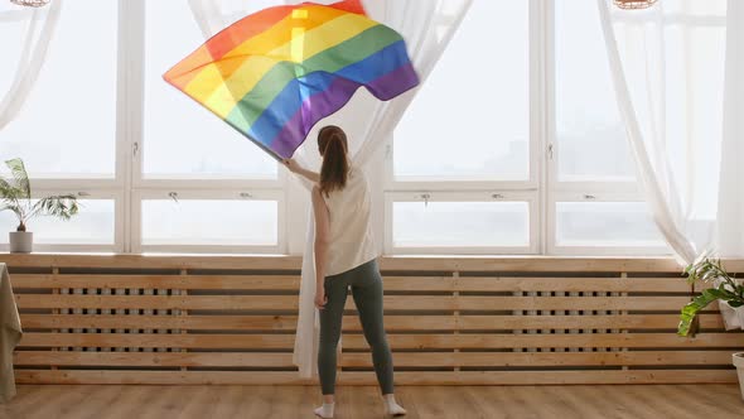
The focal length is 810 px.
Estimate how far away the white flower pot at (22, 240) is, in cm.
475.4
